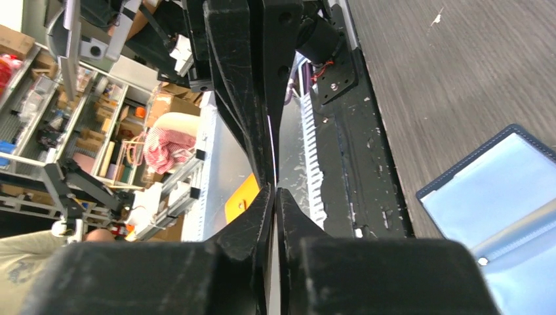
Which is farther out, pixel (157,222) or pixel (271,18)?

Pixel (157,222) is farther.

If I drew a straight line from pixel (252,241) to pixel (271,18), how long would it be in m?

Around 0.121 m.

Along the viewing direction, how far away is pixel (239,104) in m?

0.173 m from the camera.

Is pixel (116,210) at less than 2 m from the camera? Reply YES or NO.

YES

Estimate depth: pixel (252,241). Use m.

Approximately 0.075 m.

